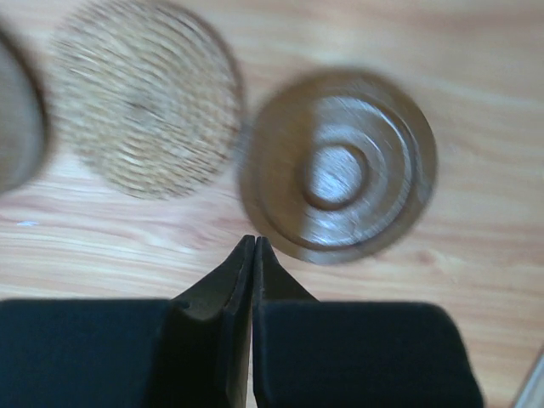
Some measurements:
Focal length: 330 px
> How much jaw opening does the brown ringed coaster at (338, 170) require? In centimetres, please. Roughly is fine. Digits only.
10
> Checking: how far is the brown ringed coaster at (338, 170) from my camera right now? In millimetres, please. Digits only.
182
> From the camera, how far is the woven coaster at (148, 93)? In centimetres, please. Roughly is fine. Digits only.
18
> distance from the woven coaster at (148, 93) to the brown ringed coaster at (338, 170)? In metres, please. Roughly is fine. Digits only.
0.11
